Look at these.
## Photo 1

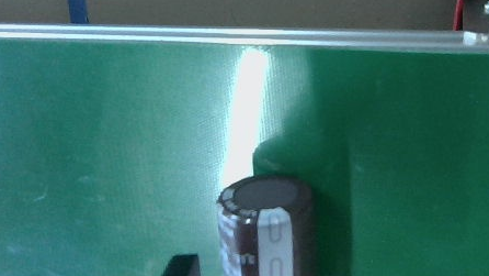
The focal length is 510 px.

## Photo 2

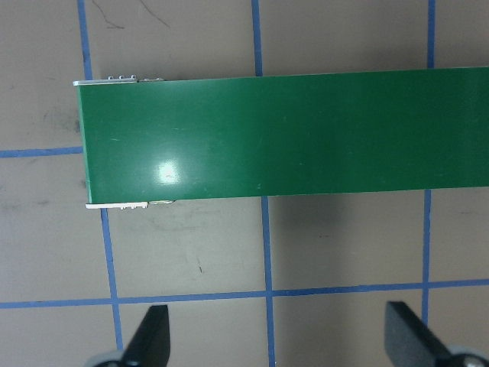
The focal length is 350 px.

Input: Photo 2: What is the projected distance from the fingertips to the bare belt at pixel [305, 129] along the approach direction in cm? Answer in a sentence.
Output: Measured along the approach axis, the fingertips are short of the bare belt at pixel [305, 129] by 29.2 centimetres.
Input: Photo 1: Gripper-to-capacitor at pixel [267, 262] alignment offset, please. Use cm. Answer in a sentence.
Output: To aim the arm at the capacitor at pixel [267, 262], jog it 2.6 centimetres left and 0.4 centimetres up.
